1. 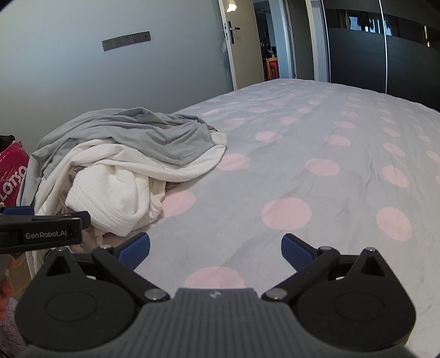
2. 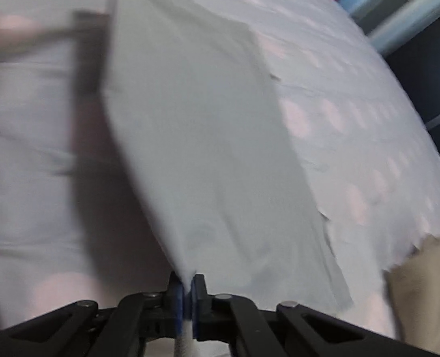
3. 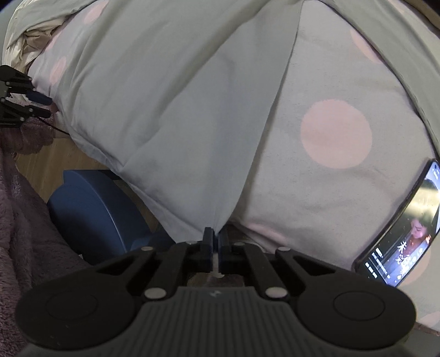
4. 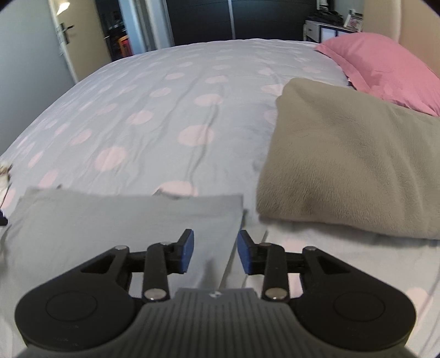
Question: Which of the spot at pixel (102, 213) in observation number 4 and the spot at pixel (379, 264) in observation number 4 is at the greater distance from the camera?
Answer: the spot at pixel (102, 213) in observation number 4

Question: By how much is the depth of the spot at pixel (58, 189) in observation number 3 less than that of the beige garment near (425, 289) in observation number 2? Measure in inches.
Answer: 2.4 inches

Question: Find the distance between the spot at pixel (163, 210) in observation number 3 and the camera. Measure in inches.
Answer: about 8.2 inches

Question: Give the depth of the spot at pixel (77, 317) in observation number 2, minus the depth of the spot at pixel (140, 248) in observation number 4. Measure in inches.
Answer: -5.9 inches

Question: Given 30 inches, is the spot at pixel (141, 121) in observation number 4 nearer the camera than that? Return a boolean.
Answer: true

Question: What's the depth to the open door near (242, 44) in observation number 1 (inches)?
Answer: about 71.0 inches

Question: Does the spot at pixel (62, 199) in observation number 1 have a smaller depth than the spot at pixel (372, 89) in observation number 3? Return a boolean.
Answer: false

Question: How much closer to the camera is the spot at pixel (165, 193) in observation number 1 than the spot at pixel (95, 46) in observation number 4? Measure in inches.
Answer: 46.1 inches

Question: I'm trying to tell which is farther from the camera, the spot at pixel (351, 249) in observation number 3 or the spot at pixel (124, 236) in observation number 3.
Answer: the spot at pixel (124, 236) in observation number 3

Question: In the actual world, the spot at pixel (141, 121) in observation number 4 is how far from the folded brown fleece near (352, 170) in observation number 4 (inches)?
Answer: about 16.8 inches

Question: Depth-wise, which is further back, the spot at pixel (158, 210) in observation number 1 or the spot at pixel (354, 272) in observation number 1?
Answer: the spot at pixel (158, 210) in observation number 1

